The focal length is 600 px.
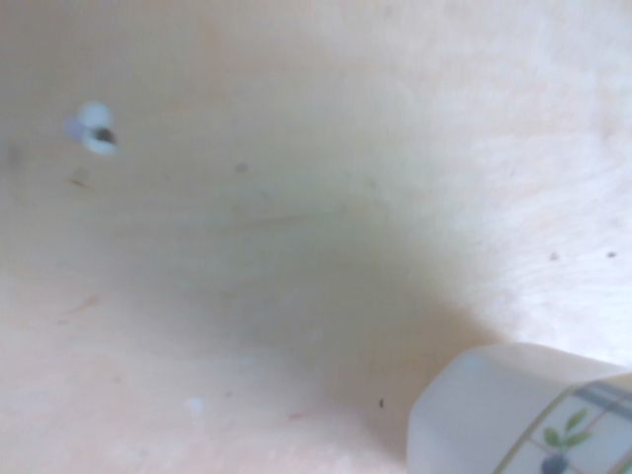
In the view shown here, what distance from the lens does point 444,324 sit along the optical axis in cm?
19.3

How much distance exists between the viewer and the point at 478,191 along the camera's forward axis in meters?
0.19

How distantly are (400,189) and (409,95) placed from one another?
2.9 centimetres

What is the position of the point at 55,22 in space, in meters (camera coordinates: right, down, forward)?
(-0.079, -0.063, 0.183)

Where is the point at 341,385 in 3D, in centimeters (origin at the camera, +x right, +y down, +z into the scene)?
(0.8, 5.0, 19.3)

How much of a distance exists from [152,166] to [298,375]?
8.1 cm

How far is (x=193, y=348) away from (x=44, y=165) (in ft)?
0.24

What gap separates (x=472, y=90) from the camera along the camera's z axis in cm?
18.8

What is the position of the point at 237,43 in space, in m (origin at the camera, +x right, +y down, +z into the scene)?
(-0.024, -0.058, 0.185)

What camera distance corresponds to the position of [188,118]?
0.609ft

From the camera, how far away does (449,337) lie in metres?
0.19

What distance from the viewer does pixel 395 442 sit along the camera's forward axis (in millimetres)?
195

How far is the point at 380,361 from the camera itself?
19.3 centimetres

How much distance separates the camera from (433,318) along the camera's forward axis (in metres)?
0.19

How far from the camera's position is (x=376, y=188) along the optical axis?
0.622 ft

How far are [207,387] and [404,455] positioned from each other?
6.7 centimetres

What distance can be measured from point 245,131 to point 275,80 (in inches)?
0.72

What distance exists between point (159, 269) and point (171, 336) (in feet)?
0.07
